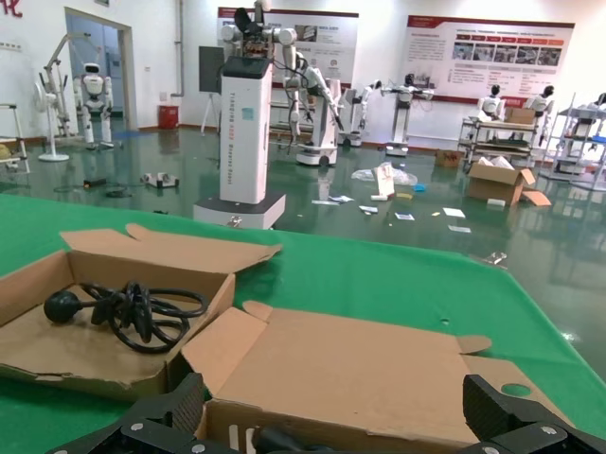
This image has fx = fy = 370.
Can you tell how far the spot at pixel 503,41 is from the camera (metres)? Roughly is fine. Digits only.
Answer: 6.1
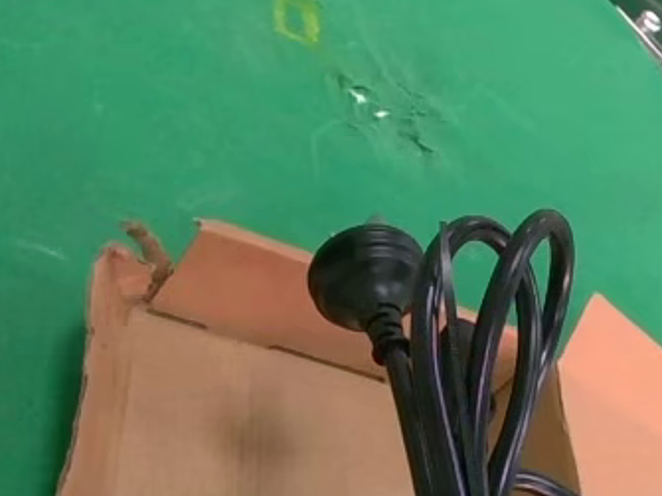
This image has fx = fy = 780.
Can you tell how far the spot at pixel 255,115 is from the camera (metres)? Roughly is fine. Digits only.
Answer: 0.4
